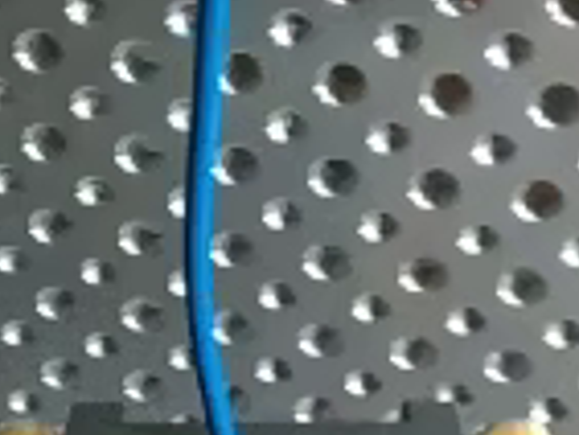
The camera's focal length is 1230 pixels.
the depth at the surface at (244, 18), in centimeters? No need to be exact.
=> 23 cm
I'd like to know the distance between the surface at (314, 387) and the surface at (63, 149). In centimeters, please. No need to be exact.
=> 8 cm
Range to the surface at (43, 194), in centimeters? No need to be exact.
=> 26 cm
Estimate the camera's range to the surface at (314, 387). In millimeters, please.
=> 272 mm
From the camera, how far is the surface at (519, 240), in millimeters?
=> 245 mm
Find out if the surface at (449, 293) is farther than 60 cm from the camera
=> no
